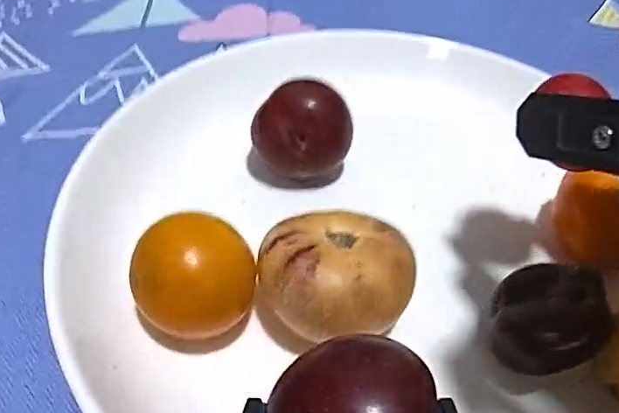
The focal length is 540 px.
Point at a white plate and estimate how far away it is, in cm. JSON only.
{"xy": [145, 406], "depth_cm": 13.1}
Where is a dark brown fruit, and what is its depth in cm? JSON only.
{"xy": [550, 318], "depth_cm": 15.0}
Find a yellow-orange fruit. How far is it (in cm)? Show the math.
Pixel: (194, 274)
Endpoints: (193, 211), (193, 342)
Size in the image = 342 - 211 = 131 px
Physical size ~ 3.7 cm
Depth = focal length * physical size / size in the image = 540 * 3.7 / 131 = 15.3 cm
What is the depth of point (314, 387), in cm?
10.7
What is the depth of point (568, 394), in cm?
16.7
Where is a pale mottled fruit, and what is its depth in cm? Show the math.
Pixel: (337, 274)
Endpoints: (256, 286), (415, 263)
Size in the image = sqrt((415 - 256)**2 + (286 - 263)**2) = 161 px
Physical size ~ 4.7 cm
Depth = focal length * physical size / size in the image = 540 * 4.7 / 161 = 15.8 cm
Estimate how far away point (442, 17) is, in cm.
35.5
